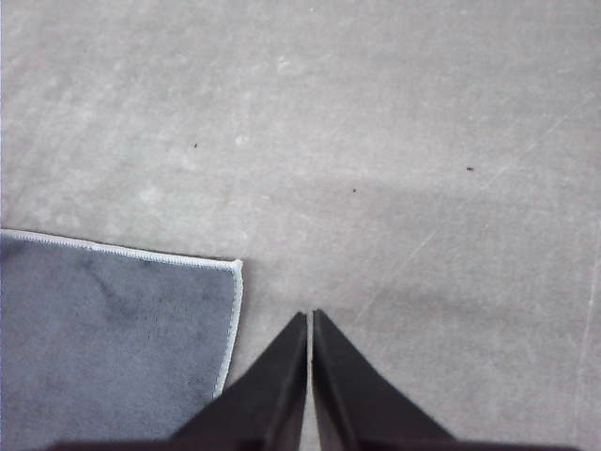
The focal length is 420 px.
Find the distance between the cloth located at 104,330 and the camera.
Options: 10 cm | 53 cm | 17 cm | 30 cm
30 cm
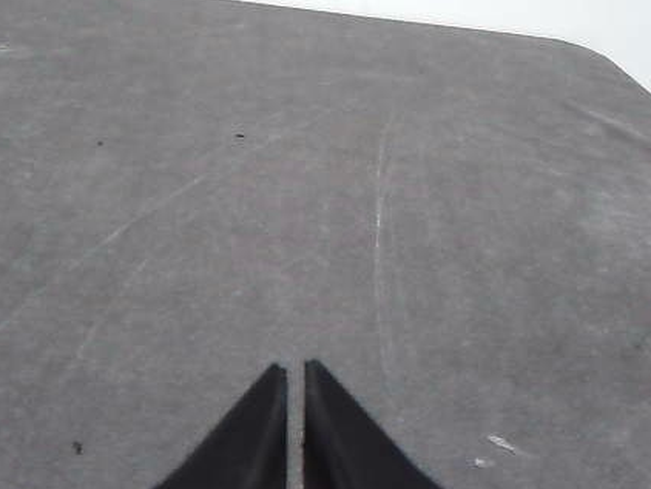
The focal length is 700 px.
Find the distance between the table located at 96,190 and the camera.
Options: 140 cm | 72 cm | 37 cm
37 cm
